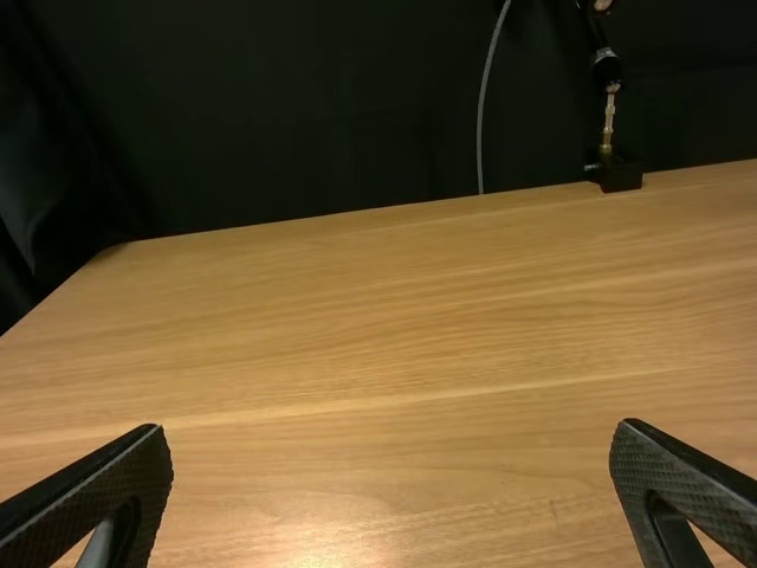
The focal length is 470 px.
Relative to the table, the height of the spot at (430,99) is 11cm.
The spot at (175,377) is 0cm above the table.
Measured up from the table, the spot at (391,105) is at 11cm.
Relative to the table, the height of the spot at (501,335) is 0cm.
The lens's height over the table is 23cm.
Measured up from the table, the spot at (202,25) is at 24cm.
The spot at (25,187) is 11cm above the table.
